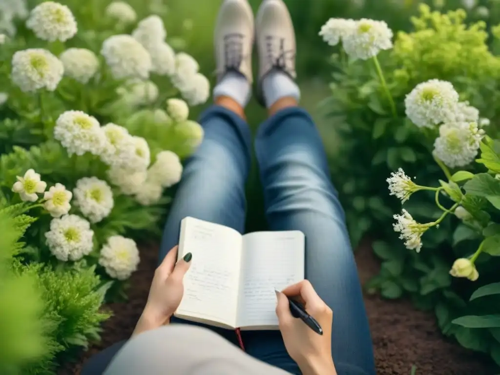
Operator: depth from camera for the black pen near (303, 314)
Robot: The black pen near (303, 314) sits about 4.7 ft away.
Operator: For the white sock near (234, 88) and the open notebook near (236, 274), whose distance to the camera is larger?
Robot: That would be the white sock.
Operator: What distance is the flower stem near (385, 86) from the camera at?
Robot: Its depth is about 5.9 ft.
